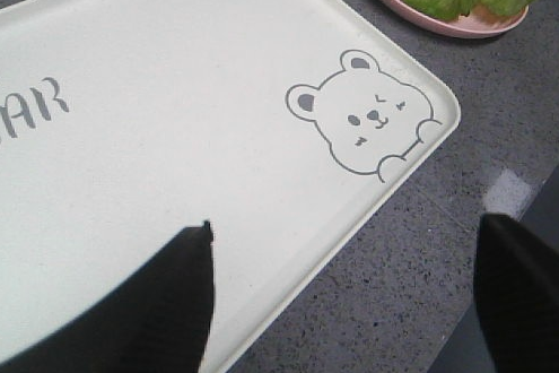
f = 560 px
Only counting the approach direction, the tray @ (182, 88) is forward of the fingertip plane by 0.270 meters.
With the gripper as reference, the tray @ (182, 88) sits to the left.
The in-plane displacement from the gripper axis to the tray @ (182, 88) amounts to 0.106 meters left and 0.053 meters down.
